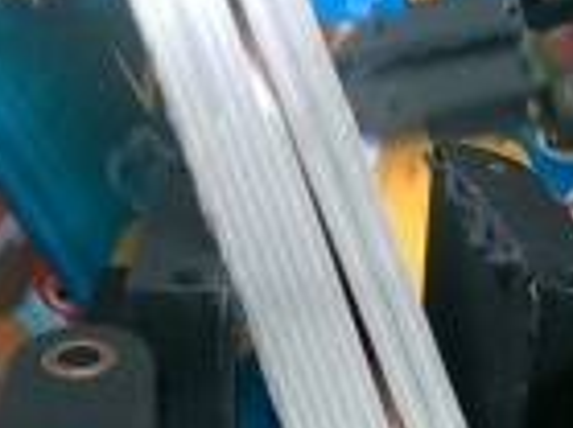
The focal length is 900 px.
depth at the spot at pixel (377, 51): 7 in
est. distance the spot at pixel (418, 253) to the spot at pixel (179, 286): 6 in
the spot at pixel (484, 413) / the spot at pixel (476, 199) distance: 1 in
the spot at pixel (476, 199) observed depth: 4 in
